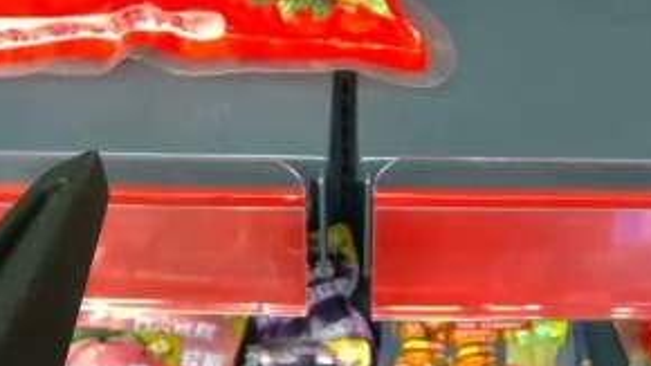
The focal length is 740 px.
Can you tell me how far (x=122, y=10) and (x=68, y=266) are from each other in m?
0.120

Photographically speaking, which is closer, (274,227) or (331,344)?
(274,227)

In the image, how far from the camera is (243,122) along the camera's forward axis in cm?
20.1

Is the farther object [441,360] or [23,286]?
[441,360]

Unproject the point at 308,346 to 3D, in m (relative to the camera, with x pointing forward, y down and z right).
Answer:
(0.549, 0.124, -0.013)

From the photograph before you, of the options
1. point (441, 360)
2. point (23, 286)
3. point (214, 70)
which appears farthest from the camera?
point (441, 360)

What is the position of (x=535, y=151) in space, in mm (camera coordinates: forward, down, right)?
(192, -8, 54)

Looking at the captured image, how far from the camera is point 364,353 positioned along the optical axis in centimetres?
53.2

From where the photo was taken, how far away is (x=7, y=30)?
0.714 feet

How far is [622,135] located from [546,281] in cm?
4.4

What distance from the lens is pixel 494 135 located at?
0.197 m

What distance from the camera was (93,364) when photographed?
0.528m

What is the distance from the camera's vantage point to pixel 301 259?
195 mm

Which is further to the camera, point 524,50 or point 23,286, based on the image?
point 524,50

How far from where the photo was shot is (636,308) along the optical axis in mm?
195

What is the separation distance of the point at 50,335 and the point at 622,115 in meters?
0.161

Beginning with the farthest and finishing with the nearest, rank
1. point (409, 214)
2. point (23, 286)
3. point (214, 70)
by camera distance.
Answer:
point (214, 70) > point (409, 214) > point (23, 286)

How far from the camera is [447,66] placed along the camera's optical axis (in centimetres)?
21.6

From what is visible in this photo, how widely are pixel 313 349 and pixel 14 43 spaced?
37.6 cm

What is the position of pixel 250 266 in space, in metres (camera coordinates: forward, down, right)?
(0.196, 0.022, -0.020)

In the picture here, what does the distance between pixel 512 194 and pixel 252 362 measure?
39.9 cm

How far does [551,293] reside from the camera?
194 mm

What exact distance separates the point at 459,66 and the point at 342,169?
4.9cm
